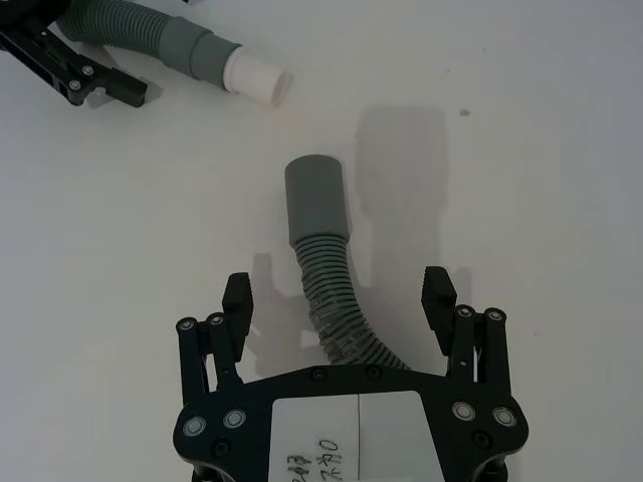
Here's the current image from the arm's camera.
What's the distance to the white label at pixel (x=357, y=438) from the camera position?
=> The camera is 97 mm from the white label at pixel (x=357, y=438).
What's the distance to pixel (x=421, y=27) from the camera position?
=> The camera is 238 mm from pixel (x=421, y=27).
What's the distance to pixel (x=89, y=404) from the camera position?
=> The camera is 185 mm from pixel (x=89, y=404).
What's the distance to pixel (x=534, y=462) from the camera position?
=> The camera is 172 mm from pixel (x=534, y=462).
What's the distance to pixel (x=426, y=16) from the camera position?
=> The camera is 239 mm from pixel (x=426, y=16).
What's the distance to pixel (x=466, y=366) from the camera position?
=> The camera is 132 mm from pixel (x=466, y=366).
